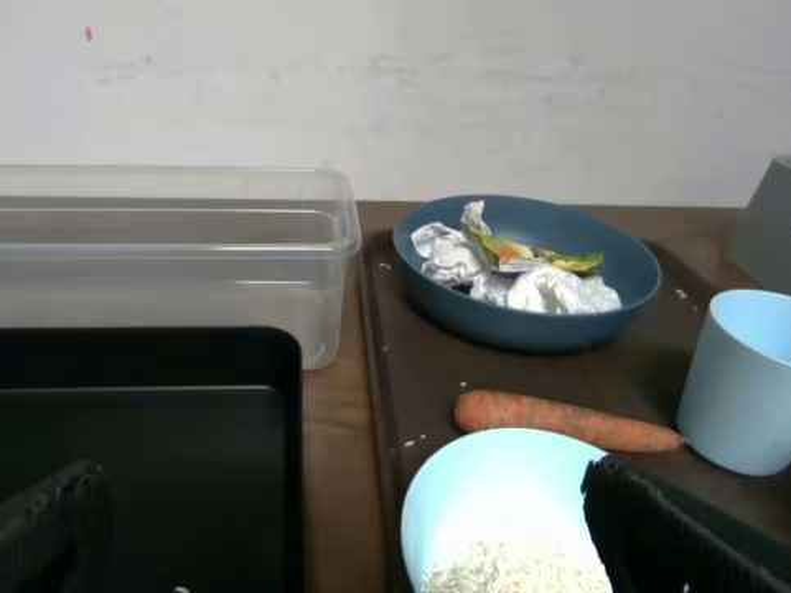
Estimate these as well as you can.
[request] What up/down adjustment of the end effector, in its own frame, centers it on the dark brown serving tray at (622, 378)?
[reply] 13.7 centimeters down
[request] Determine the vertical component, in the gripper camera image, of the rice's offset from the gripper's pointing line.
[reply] 13.9 centimeters down
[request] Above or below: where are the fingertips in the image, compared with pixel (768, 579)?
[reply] above
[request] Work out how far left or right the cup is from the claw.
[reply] 20.8 centimeters right
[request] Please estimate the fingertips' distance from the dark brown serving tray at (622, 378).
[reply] 32.9 centimeters
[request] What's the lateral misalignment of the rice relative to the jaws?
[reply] 9.6 centimeters right
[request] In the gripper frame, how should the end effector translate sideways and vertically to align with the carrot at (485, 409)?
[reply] 8.1 centimeters right, 11.9 centimeters down
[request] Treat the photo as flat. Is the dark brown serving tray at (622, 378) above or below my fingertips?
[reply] above
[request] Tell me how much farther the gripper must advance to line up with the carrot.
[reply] 17.6 centimeters
